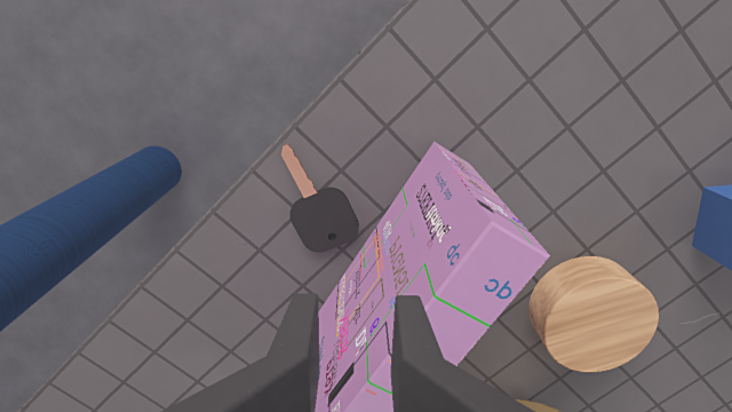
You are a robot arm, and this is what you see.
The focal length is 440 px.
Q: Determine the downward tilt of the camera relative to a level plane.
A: 69°
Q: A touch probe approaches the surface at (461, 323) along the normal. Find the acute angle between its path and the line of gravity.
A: 0°
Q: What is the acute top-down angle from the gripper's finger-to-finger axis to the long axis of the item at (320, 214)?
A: 65°
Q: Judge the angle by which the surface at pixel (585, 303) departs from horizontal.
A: 0°
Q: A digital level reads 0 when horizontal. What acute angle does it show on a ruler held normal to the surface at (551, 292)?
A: 0°
